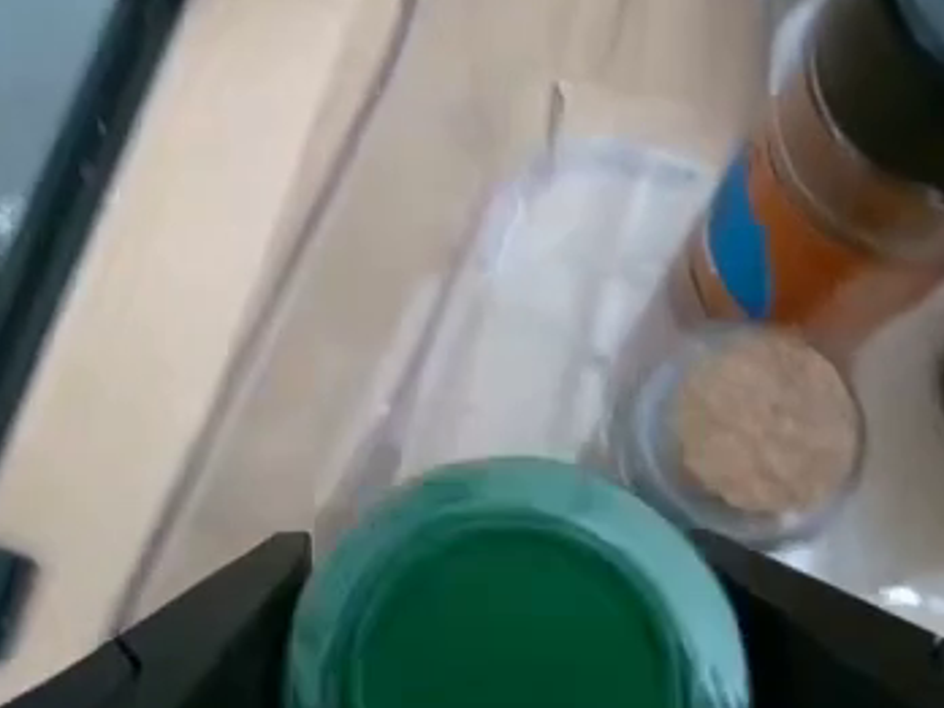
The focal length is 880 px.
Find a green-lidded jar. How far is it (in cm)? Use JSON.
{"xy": [519, 682], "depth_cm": 7.3}
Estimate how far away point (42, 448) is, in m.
0.208
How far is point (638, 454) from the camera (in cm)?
14.4
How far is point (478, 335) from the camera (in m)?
0.208
